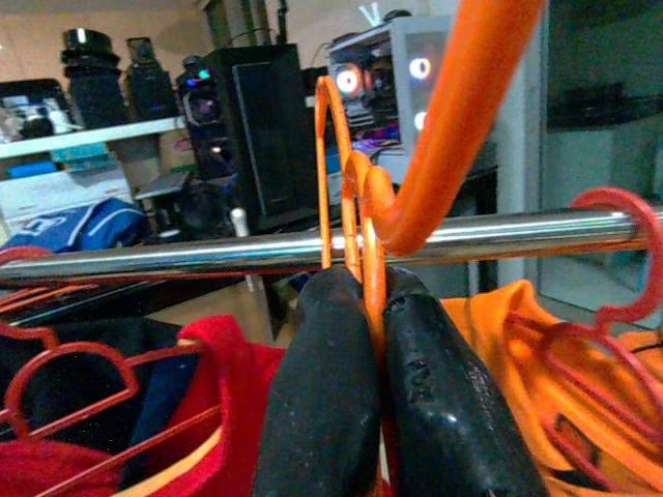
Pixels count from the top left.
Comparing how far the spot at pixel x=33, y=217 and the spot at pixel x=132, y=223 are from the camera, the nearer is the spot at pixel x=132, y=223.
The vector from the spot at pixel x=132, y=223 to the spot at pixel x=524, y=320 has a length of 103 centimetres.
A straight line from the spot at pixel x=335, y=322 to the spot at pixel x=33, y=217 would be 147 centimetres long.
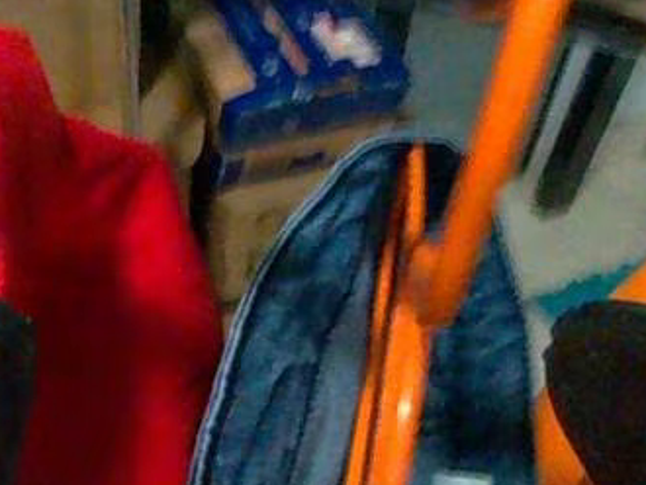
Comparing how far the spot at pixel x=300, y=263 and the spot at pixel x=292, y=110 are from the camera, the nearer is the spot at pixel x=300, y=263.
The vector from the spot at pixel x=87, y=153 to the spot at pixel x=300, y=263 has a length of 10 centimetres.
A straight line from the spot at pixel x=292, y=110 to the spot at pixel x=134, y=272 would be 63 centimetres long.
